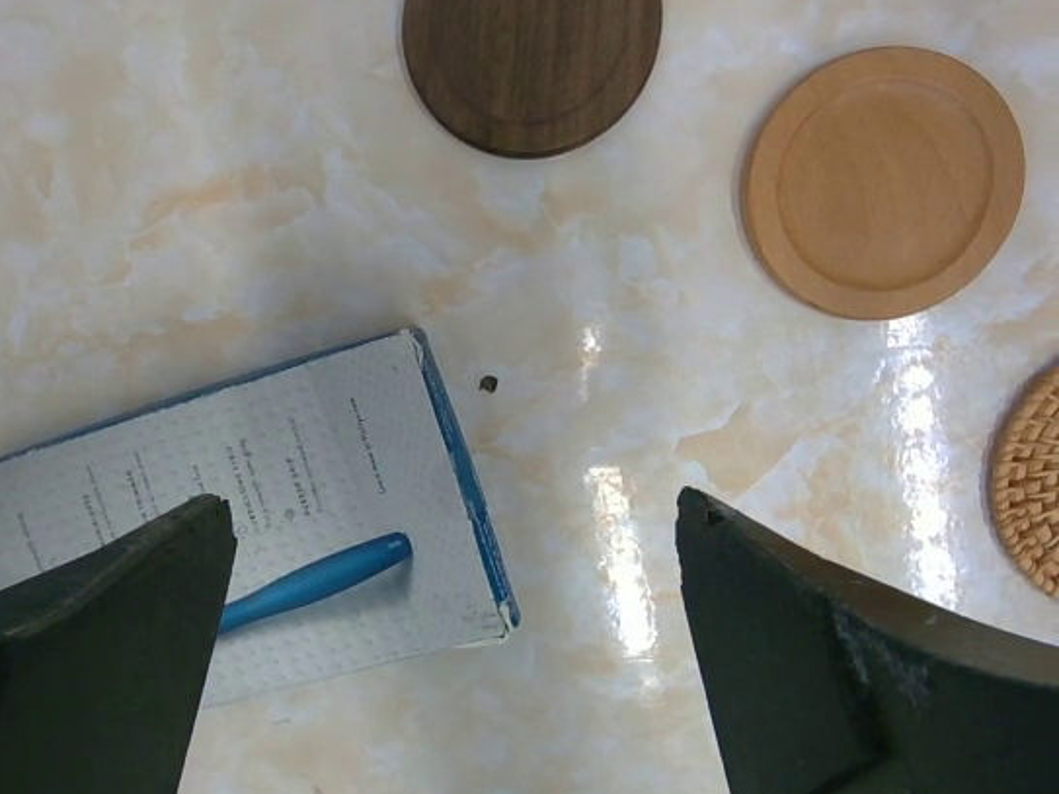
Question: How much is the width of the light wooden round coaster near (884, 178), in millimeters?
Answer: 91

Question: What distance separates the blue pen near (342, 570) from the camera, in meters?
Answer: 0.268

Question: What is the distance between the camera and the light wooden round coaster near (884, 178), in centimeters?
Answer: 25.7

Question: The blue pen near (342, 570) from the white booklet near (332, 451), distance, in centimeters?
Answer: 4.2

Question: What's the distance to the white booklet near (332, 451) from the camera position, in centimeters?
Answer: 26.4

